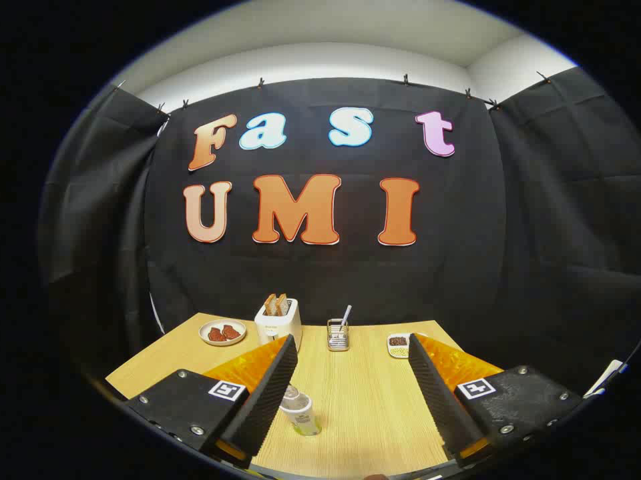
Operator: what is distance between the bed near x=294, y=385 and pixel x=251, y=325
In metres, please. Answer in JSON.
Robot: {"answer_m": null}
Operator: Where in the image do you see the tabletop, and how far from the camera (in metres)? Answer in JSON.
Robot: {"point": [368, 407], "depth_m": 0.332}
